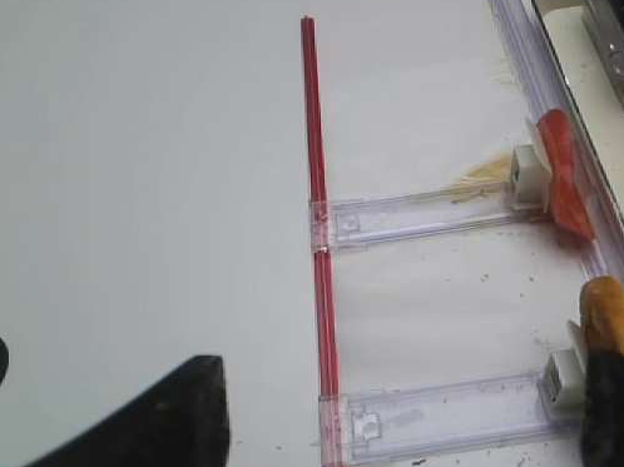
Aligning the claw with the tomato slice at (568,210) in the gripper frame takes 9.9 centimeters to the right and 3.8 centimeters down.
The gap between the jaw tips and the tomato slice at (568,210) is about 26.2 centimeters.
